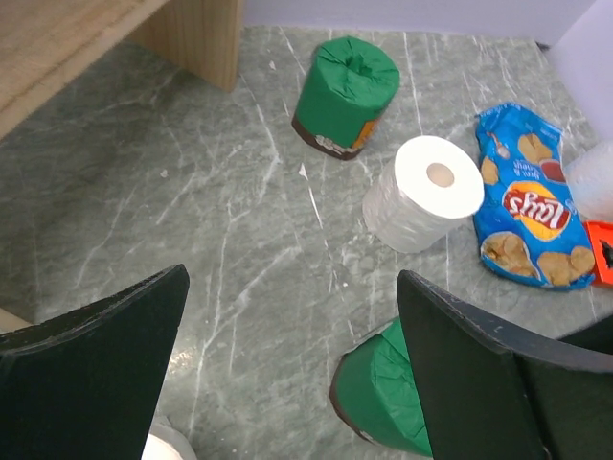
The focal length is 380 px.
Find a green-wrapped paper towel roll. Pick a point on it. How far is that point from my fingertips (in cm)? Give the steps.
Where the fingertips would meet: at (290, 277), depth ≈ 14.9 cm
Green-wrapped paper towel roll: at (351, 83), depth ≈ 44.5 cm
Ahead = object depth − fingertip depth = 44.5 − 14.9 = 29.6 cm
Right of the fingertips ≈ 6.2 cm
Down from the fingertips ≈ -19.4 cm
Distance = √(ahead² + right² + down²) = √(29.6² + 6.2² + (-19.4)²) = 35.9 cm
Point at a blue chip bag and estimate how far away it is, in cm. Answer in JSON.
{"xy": [531, 232], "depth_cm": 52.2}
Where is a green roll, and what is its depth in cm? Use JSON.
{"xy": [374, 392], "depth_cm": 30.1}
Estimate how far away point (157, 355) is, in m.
0.122
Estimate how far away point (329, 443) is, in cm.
37.5
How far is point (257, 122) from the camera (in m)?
0.525
